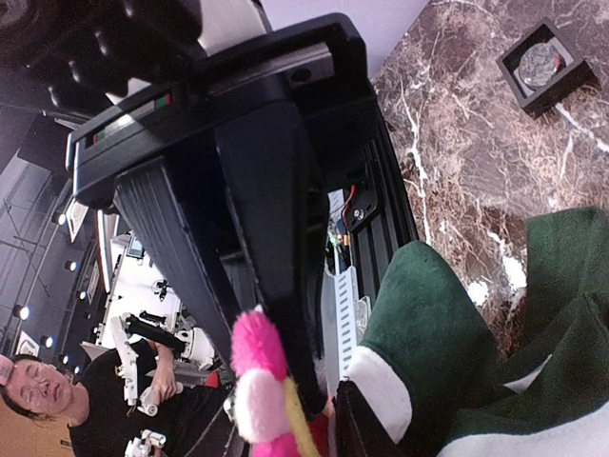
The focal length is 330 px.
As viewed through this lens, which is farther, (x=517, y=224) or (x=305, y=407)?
(x=517, y=224)

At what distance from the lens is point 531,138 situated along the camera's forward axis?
210mm

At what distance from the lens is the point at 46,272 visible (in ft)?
11.974

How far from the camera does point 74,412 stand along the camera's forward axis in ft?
2.237

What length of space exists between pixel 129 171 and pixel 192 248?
0.090 ft

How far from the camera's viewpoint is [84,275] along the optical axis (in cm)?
433.4

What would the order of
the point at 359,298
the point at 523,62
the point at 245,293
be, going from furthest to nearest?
the point at 359,298 > the point at 523,62 > the point at 245,293

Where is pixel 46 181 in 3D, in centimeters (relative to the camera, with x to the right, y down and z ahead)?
(-354.8, -67.7, 365.8)

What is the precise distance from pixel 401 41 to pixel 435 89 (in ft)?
0.540

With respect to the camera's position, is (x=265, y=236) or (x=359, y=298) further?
(x=359, y=298)

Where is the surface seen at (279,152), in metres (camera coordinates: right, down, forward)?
(-0.004, -0.017, 0.073)

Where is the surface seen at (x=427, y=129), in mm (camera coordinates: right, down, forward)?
(151, -114, 343)

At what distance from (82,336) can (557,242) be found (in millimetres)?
5178

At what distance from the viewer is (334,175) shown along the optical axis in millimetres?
123

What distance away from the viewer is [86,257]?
4433mm

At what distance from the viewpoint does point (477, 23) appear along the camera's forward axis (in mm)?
285

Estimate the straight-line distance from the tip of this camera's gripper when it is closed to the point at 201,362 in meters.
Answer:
0.957

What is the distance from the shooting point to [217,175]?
0.305ft

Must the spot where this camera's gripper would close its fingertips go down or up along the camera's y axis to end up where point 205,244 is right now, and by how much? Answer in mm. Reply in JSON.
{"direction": "up", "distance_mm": 48}

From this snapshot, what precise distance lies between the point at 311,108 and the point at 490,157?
0.231m

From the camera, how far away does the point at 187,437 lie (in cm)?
80.0

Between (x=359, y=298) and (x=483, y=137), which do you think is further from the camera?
(x=359, y=298)

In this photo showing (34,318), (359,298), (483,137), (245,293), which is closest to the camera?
(245,293)

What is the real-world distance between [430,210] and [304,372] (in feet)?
0.895

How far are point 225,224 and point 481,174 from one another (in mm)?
247

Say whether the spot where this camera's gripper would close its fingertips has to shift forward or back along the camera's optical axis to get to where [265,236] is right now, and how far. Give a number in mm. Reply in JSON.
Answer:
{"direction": "back", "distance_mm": 18}

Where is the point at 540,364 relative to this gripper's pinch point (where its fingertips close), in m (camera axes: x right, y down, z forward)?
(0.138, 0.025, 0.044)
